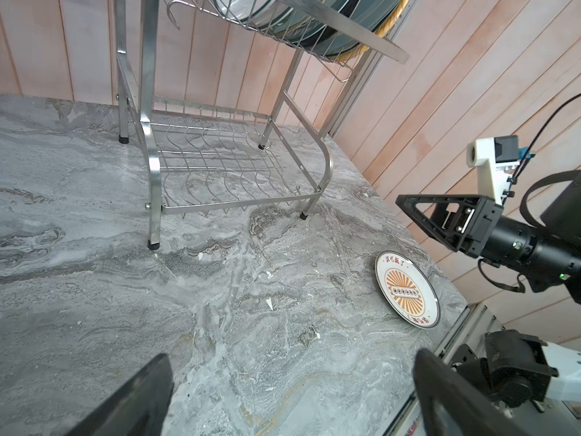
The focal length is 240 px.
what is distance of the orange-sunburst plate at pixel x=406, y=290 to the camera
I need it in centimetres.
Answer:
55.8 cm
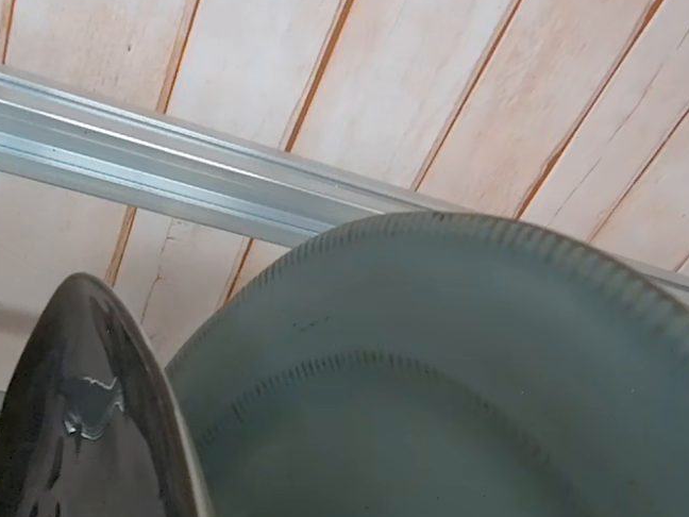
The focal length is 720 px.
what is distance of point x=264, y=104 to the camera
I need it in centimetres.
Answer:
34.7 cm
